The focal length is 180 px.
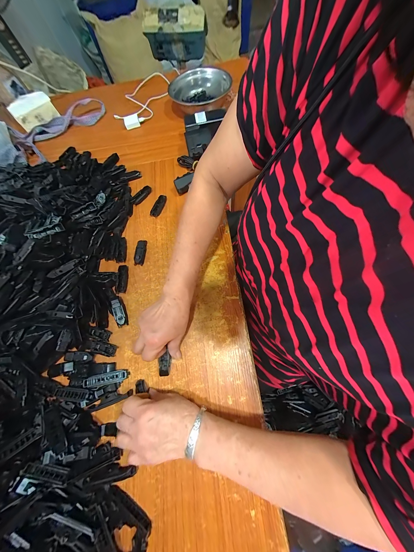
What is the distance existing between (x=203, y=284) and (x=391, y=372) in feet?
1.006

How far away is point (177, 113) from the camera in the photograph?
1.869ft

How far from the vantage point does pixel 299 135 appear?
0.162 m

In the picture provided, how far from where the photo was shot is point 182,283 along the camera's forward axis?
310mm

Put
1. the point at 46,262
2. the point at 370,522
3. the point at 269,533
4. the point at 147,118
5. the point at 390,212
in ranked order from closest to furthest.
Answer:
the point at 390,212, the point at 370,522, the point at 269,533, the point at 46,262, the point at 147,118

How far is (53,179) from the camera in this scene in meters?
0.468

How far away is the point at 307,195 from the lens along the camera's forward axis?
173 mm

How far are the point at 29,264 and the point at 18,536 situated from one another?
407mm

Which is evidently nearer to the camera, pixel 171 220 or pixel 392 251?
pixel 392 251

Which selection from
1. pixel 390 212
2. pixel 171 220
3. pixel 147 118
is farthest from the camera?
pixel 147 118

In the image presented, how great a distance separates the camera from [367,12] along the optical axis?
11.0cm

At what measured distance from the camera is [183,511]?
27.7 centimetres

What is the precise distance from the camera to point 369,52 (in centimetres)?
11.4

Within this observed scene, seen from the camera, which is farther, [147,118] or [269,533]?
[147,118]

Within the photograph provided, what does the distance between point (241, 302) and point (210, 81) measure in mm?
742

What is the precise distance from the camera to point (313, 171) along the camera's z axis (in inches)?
6.42

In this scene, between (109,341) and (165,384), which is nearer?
(165,384)

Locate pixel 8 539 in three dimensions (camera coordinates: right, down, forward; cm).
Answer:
(-26.6, 35.4, 24.2)

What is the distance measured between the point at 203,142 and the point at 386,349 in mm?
553

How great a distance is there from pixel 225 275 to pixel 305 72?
0.309m

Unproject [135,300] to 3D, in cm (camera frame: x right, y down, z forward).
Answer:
(-16.0, 5.6, 40.5)

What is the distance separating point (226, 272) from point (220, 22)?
231.1cm

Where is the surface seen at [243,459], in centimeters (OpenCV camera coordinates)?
(4.5, 22.6, 22.2)
